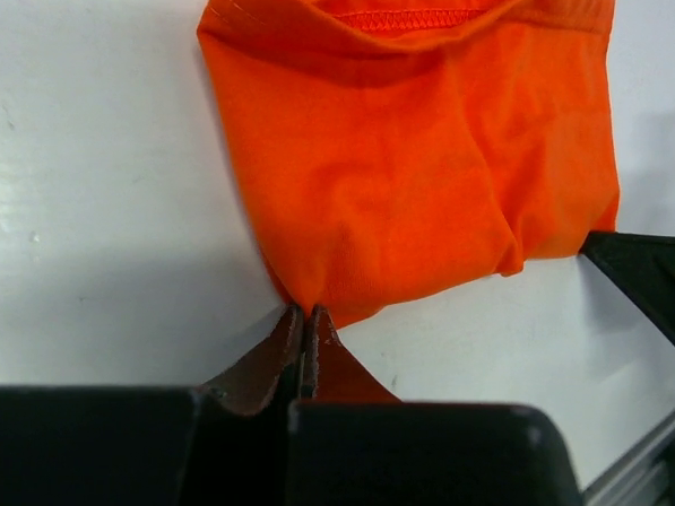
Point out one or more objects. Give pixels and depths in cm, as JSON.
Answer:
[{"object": "orange t-shirt", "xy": [420, 157], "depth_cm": 17.0}]

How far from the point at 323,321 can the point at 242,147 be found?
0.197ft

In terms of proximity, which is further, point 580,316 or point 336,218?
point 580,316

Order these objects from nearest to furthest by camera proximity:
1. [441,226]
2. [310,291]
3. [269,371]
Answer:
[269,371] < [310,291] < [441,226]

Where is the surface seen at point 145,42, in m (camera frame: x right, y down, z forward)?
(-0.056, -0.062, 0.129)

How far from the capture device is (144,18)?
0.129m

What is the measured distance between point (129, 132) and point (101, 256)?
36mm

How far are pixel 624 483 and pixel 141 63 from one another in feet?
1.189

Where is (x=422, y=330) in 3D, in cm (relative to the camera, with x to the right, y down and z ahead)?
(3.6, 3.3, 19.0)

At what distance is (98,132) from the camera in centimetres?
12.1

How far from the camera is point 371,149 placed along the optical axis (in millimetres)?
162

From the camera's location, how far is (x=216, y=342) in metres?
0.138

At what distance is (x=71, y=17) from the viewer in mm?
118

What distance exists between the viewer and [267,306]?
0.148 meters

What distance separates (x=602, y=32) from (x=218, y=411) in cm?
29.9

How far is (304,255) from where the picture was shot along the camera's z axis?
0.143m

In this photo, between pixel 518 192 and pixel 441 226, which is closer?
pixel 441 226

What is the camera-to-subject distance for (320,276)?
0.480 ft
